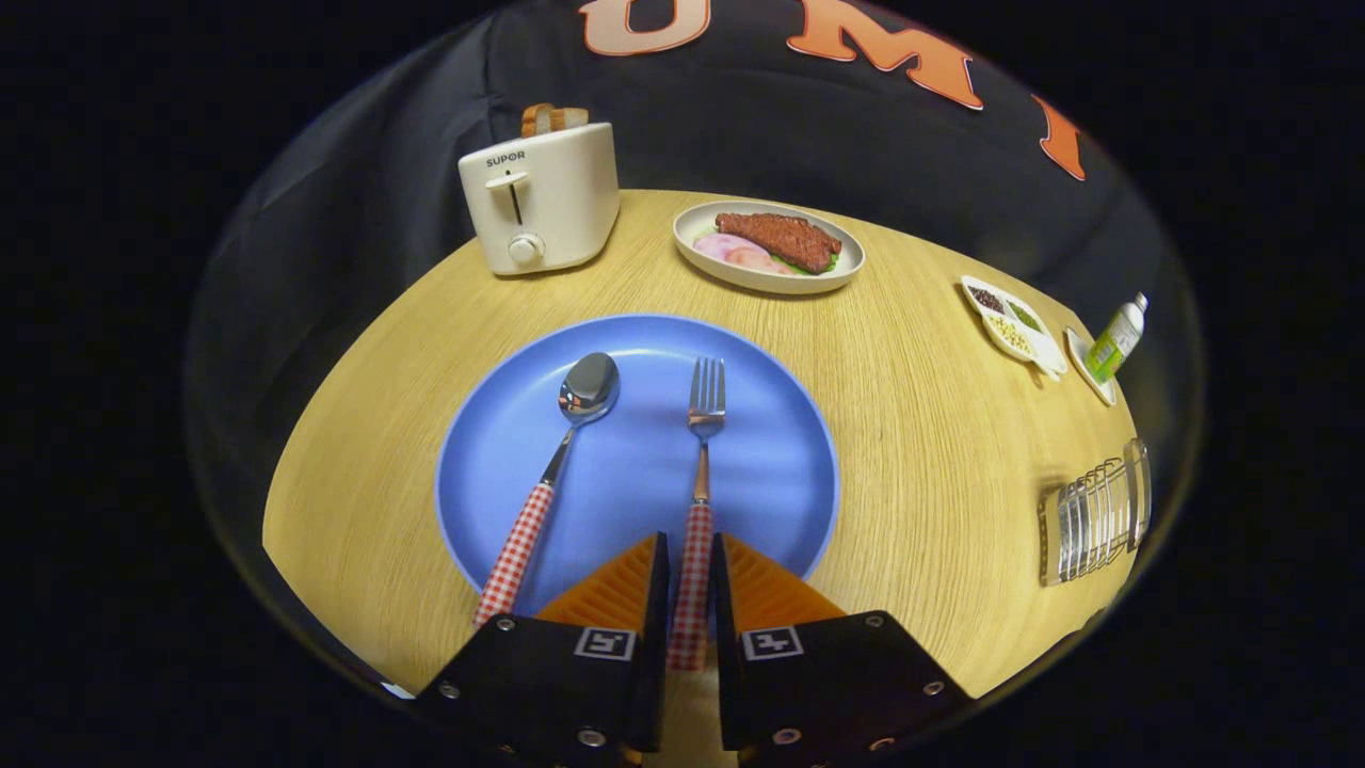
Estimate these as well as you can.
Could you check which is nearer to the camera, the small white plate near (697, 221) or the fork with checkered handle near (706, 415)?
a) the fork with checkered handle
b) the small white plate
a
